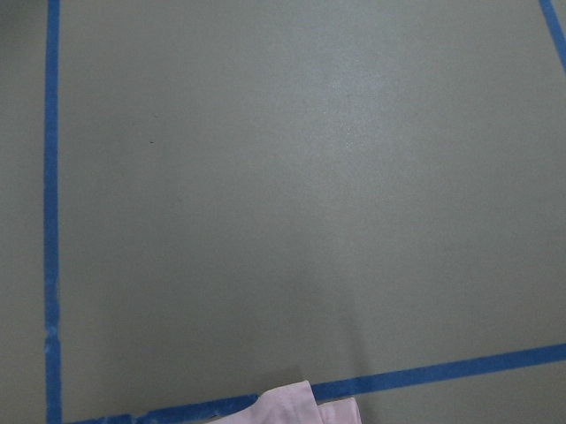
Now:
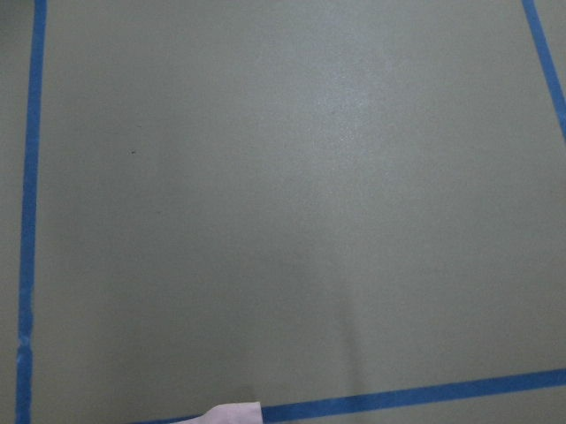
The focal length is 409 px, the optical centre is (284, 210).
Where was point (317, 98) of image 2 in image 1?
[331, 82]
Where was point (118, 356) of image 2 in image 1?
[145, 342]
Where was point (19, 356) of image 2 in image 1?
[46, 346]
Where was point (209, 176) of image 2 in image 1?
[227, 162]
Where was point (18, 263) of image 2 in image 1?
[42, 255]
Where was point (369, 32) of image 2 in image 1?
[380, 15]
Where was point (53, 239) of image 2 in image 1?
[76, 230]
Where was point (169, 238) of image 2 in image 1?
[191, 225]
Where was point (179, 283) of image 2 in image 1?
[203, 268]
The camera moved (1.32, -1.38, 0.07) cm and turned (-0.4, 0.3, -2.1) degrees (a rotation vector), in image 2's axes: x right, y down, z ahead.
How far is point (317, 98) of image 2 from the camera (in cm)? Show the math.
Match in image 1: (331, 82)
Lens distortion: small
Without the rotation = (331, 82) rotated by (0.4, -0.3, 2.1) degrees = (334, 81)
Disparity in x = 334 - 317 = 17 px
Pixels from centre = 334 - 284 = 50 px
Depth = (focal length * move right - pixels from centre * move ahead) / disparity = (409 * 1.32 - 50 * 0.07) / 17 = (539.88 - 3.5) / 17 = 536.38 / 17 = 31.6 cm
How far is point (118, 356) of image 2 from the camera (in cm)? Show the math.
Match in image 1: (145, 342)
Lens distortion: small
Without the rotation = (145, 342) rotated by (0.4, -0.3, 2.1) degrees = (138, 334)
Disparity in y = 334 - 356 = -22 px
Pixels from centre = 334 - 210 = 124 px
Depth = (focal length * move down - pixels from centre * move ahead) / disparity = (409 * (-1.38) - 124 * 0.07) / (-22) = (-564.42 - 8.68) / (-22) = -573.1 / (-22) = 26.1 cm
